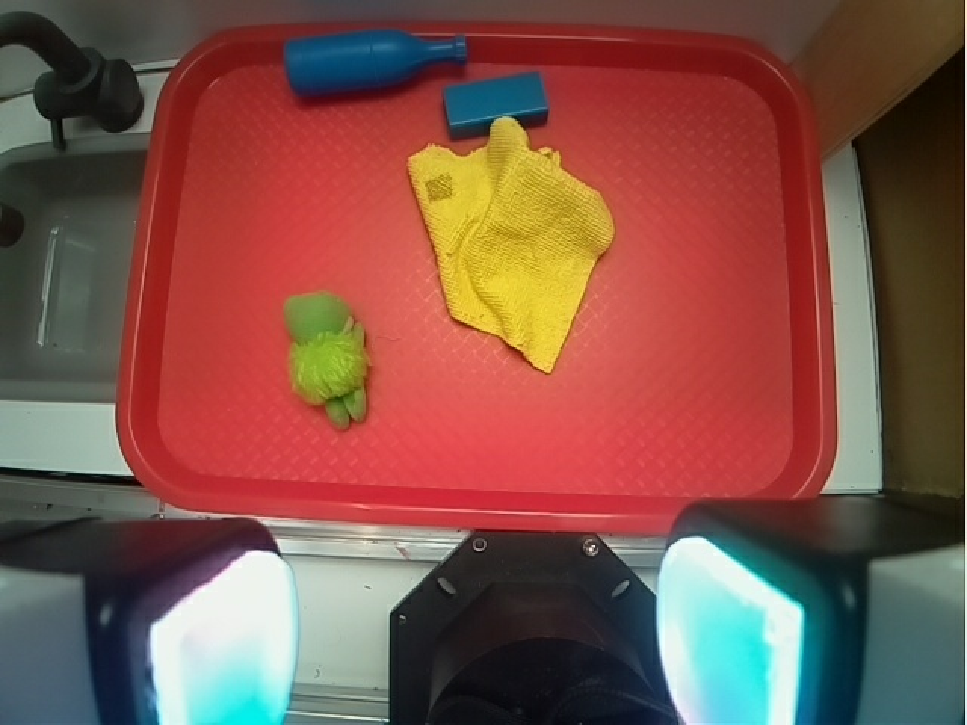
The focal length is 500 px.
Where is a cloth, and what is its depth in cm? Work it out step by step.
Location: (519, 230)
Opposite edges: (409, 174), (587, 281)
Size in the image = sqrt((587 - 409)^2 + (281 - 174)^2) = 208 px
True size: about 12.1 cm
Distance from the camera = focal length * true size / size in the image = 500 * 12.1 / 208 = 29.1 cm
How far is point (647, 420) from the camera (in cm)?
28.4
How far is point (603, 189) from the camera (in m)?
0.300
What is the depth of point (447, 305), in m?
0.290
